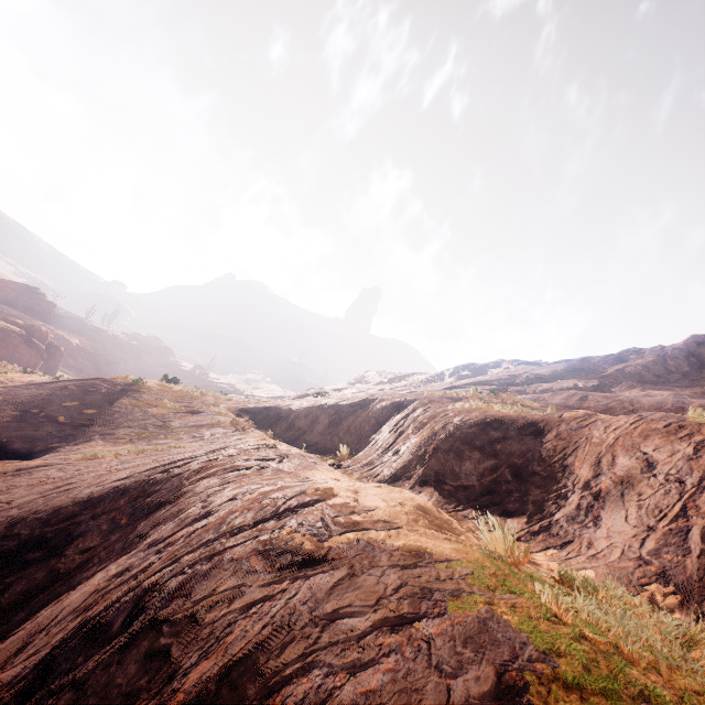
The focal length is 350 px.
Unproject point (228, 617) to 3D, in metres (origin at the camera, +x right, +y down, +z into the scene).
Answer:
(-0.80, 1.70, 2.27)

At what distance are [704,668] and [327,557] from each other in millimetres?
2295

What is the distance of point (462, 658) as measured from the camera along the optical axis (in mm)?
1851

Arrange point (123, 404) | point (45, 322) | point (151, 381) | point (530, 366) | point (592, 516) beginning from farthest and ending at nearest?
point (45, 322) > point (530, 366) > point (151, 381) > point (123, 404) > point (592, 516)

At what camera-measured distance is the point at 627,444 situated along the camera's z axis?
6.12 meters

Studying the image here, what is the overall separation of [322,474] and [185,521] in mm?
1876

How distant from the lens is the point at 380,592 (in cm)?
229

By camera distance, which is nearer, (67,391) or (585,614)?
(585,614)

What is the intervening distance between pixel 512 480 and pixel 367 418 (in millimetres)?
8125

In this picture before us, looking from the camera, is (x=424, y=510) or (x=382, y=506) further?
(x=424, y=510)

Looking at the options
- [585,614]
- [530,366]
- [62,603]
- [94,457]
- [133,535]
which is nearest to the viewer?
[585,614]

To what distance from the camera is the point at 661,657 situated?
6.49ft

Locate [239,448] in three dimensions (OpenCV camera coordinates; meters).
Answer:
(-2.09, 1.78, 6.52)

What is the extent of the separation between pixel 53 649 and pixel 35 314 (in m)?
75.8

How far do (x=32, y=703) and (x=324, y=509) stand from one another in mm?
2224

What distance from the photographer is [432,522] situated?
11.2 ft

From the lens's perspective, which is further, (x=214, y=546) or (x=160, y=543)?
(x=160, y=543)

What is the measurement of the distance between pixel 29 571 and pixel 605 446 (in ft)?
29.0

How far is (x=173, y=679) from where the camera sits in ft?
6.59

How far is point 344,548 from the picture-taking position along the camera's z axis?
2703 millimetres

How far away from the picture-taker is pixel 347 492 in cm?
364

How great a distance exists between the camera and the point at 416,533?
9.85 ft

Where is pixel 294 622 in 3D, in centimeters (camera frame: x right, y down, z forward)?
(-35, 163, 212)
